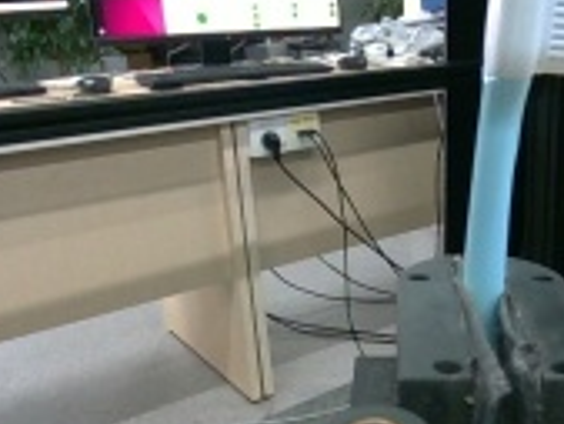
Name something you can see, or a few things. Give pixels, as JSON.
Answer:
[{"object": "light-blue toothbrush", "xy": [508, 168]}]

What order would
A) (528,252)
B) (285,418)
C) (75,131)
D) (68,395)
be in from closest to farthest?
(75,131), (528,252), (285,418), (68,395)

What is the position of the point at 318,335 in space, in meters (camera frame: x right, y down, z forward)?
(0.105, 0.340, 1.979)

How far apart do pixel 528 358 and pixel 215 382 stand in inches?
71.00

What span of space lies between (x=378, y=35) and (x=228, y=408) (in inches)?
40.13

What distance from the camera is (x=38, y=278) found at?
1.384 metres

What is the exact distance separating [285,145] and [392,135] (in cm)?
27.7

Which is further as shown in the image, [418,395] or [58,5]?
[58,5]

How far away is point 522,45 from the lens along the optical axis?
0.276ft

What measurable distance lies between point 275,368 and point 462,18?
991 mm

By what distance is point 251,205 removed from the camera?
154.3cm

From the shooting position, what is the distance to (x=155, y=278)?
1.489 meters

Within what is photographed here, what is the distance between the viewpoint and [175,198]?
147.3cm

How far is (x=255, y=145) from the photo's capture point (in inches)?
60.09

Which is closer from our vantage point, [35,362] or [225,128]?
[225,128]

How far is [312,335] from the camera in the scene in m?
1.985

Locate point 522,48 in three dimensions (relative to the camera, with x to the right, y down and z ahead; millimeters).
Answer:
(29, -20, 84)

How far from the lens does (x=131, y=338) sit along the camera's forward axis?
2111 millimetres
